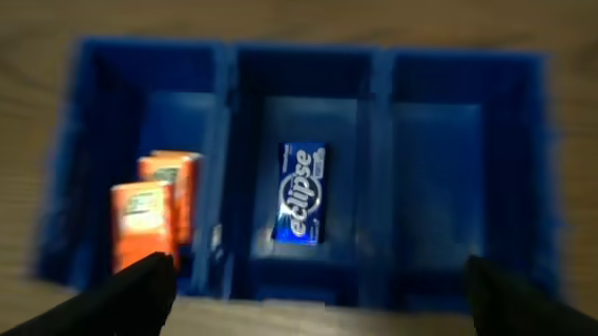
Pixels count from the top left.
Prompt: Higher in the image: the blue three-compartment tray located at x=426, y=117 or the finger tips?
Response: The blue three-compartment tray located at x=426, y=117.

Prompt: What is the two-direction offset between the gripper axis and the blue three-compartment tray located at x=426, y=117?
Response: 82 mm right, then 38 mm down.

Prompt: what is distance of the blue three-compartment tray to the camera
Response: ~288 mm.

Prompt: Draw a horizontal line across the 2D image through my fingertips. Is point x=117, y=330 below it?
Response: Yes.

